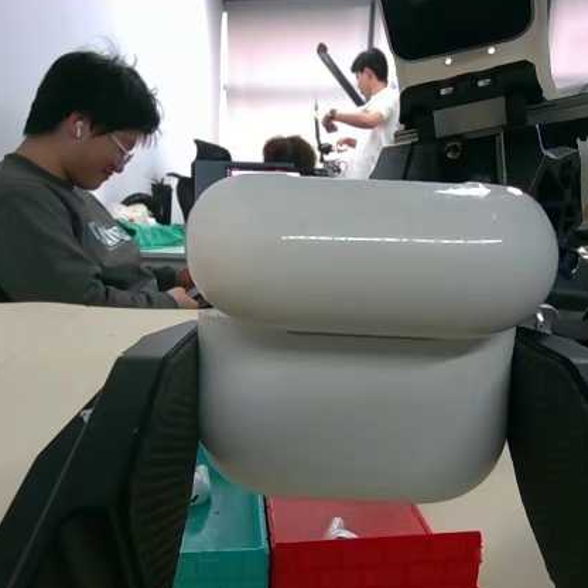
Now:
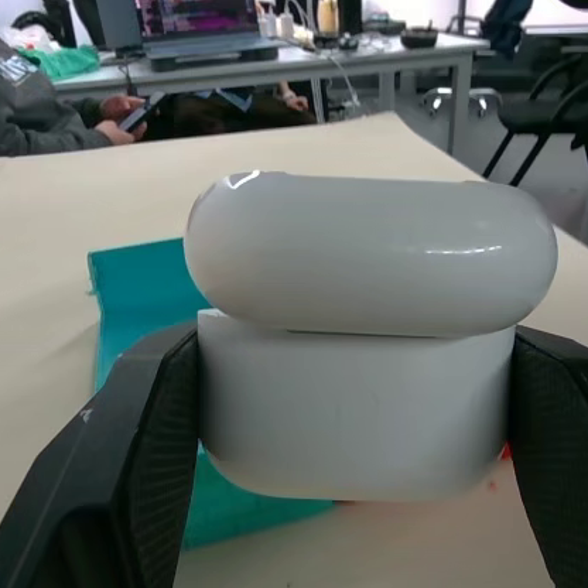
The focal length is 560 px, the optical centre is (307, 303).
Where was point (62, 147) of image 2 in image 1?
[134, 304]
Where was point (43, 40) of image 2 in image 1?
[143, 216]
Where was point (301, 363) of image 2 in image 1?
moved
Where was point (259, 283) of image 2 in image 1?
moved
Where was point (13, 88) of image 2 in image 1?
[106, 251]
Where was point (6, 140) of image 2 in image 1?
[88, 292]
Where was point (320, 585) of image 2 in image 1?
out of view
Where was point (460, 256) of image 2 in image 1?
moved
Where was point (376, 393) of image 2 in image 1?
moved
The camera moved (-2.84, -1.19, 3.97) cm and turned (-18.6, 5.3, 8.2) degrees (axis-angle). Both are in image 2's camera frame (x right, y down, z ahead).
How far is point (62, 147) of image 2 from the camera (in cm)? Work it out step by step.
Same point in image 1: (134, 304)
Lens distortion: small
Corrected for the turn = (134, 304) rotated by (18.6, -5.3, -8.2) degrees = (54, 144)
Disparity in x = 54 − 62 = -8 px, too small to triangulate
Estimated depth ≈ 87.8 cm
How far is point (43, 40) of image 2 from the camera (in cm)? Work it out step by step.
Same point in image 1: (143, 216)
Lens distortion: small
Corrected for the turn = (143, 216) rotated by (18.6, -5.3, -8.2) degrees = (37, 39)
Disparity in x = 37 − 43 = -6 px, too small to triangulate
Estimated depth ≈ 131.8 cm
